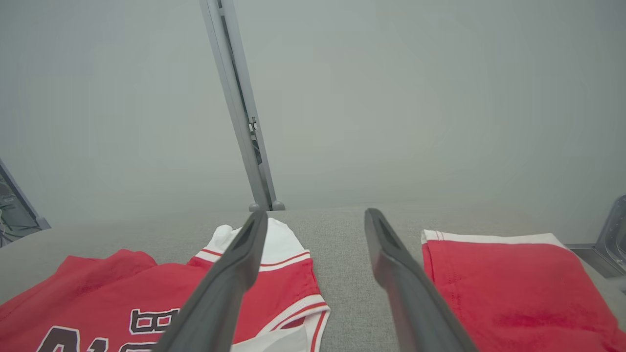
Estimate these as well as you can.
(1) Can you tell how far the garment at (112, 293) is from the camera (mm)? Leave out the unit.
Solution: 276
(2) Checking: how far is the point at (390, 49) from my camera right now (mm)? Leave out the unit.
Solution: 586
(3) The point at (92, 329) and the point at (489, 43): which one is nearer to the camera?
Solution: point at (92, 329)
